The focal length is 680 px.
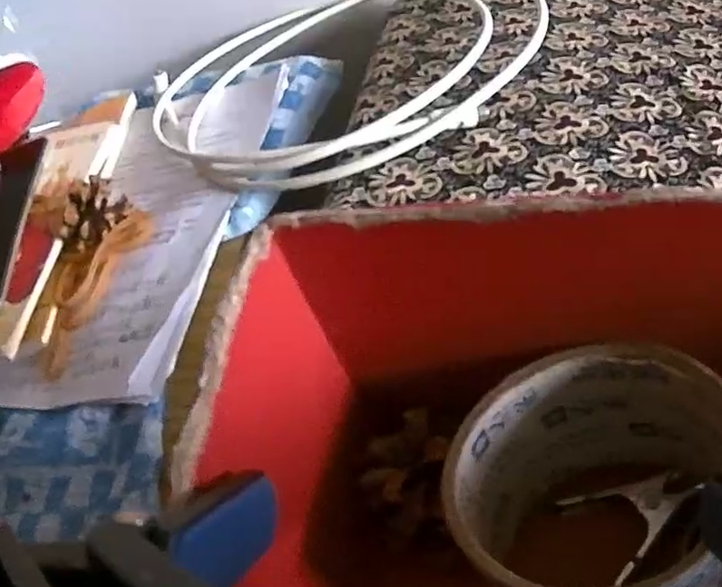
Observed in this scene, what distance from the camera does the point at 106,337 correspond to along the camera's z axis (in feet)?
1.204

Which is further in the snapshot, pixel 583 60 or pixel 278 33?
pixel 278 33

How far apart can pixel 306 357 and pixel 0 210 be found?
354mm

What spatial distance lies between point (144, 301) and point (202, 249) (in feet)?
0.150

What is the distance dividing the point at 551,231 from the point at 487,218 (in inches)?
0.65

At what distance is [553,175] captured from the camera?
34.1cm

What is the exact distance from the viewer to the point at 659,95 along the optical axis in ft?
1.198

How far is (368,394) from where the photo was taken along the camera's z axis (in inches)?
9.26

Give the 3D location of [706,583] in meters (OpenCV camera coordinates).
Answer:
(0.082, 0.072, 0.139)

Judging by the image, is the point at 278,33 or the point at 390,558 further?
the point at 278,33

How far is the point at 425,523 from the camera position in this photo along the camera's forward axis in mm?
223

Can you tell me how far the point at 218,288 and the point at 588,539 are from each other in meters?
0.235

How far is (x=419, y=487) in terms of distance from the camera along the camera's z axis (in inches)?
8.80

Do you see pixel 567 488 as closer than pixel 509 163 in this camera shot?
Yes

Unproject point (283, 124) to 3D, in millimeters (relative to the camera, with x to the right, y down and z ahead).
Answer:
(-57, -117, 462)

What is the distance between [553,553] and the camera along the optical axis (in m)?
0.212

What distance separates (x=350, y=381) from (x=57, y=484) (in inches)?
7.84

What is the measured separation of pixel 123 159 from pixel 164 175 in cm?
6.1

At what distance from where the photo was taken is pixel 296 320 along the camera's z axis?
0.626 feet

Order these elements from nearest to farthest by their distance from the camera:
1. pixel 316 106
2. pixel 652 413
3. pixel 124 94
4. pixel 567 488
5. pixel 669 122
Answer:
1. pixel 652 413
2. pixel 567 488
3. pixel 669 122
4. pixel 316 106
5. pixel 124 94

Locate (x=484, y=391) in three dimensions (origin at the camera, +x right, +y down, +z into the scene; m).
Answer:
(0.041, 0.033, 0.222)

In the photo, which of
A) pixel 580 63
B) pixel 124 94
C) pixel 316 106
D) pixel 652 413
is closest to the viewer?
pixel 652 413

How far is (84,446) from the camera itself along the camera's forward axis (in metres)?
0.331
